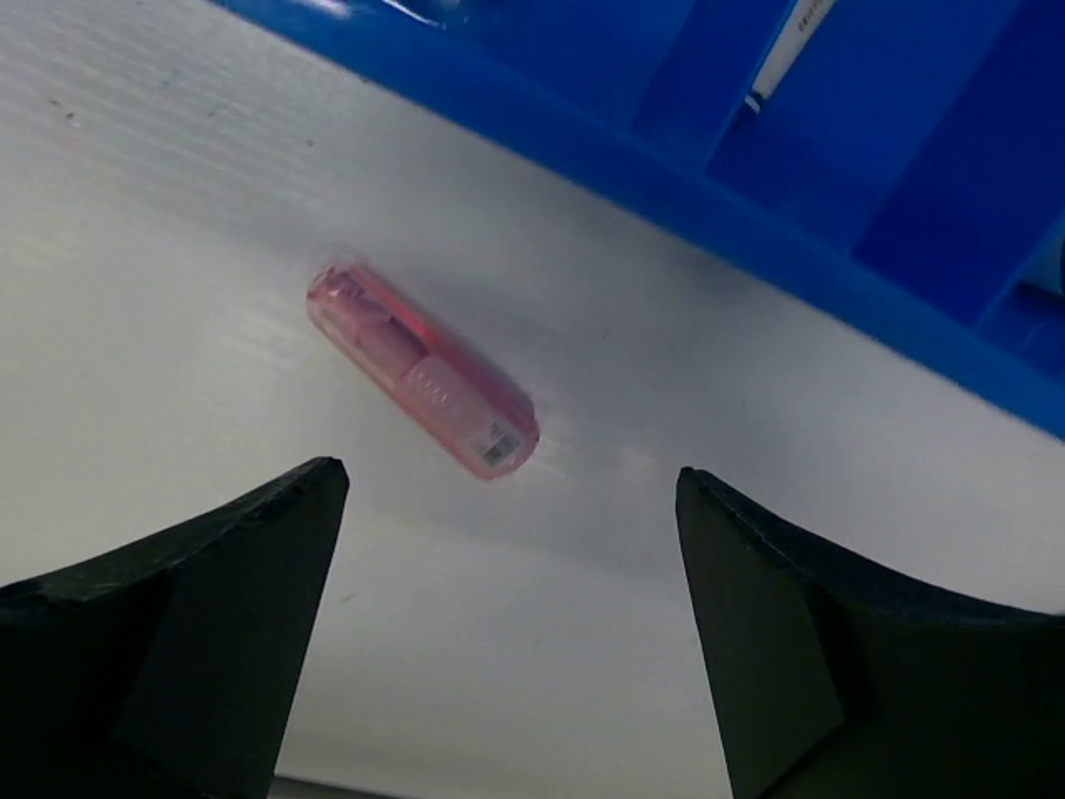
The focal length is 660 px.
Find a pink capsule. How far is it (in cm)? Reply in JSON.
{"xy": [456, 395], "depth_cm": 20.2}
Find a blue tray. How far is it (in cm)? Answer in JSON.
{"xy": [892, 187], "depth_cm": 19.6}
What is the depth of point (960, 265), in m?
0.164
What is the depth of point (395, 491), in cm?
22.8
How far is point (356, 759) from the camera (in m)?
0.288
